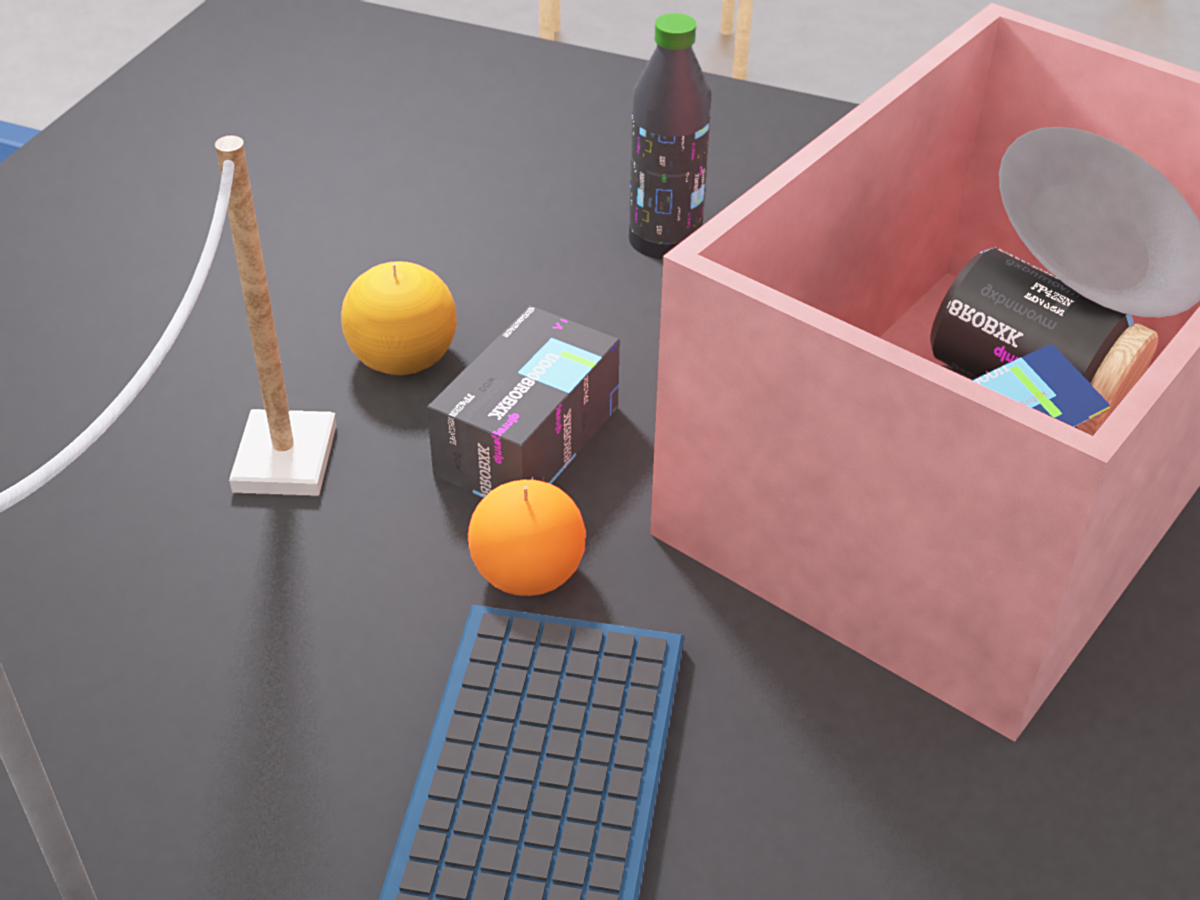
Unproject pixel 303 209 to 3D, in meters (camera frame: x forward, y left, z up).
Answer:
(1.250, 0.242, 0.197)

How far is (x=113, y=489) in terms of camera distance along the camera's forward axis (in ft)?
3.321

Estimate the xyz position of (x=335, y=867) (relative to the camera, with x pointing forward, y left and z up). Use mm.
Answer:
(808, 140, -221)

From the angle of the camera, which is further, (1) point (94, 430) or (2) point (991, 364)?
(2) point (991, 364)

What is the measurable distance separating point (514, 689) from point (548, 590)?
7.8 cm

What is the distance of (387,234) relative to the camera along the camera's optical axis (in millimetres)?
1226

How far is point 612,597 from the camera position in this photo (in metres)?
0.948

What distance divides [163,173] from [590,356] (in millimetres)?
480

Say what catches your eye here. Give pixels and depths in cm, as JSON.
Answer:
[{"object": "box", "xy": [524, 404], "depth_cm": 98.4}, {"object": "plate", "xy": [1103, 221], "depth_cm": 95.2}]

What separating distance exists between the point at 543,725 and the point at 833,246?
0.363m

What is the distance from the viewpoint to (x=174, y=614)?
0.934 meters

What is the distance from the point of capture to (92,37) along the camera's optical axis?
3.320m

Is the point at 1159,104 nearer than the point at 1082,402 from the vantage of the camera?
No

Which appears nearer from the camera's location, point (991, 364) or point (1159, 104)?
point (991, 364)

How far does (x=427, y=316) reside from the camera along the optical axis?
3.460 feet

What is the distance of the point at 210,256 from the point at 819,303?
400mm

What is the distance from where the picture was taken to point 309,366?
1.106 metres

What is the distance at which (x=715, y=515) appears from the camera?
0.934 meters
